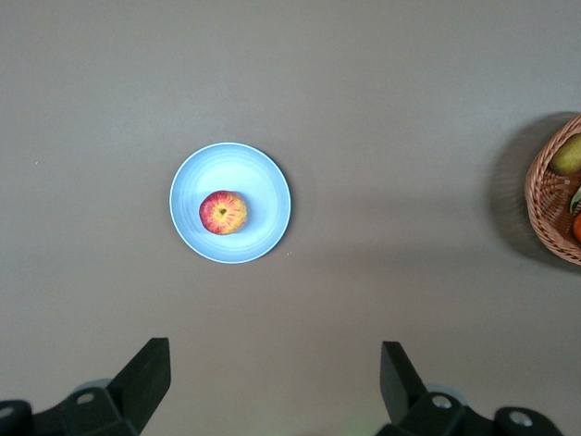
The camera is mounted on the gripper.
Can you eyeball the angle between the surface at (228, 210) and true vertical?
82°.

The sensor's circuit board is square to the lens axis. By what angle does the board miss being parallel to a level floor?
9°.

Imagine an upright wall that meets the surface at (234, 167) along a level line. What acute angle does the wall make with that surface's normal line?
6°.

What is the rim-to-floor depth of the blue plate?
1.9 cm.

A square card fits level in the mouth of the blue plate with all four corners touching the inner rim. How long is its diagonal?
18.8 cm.

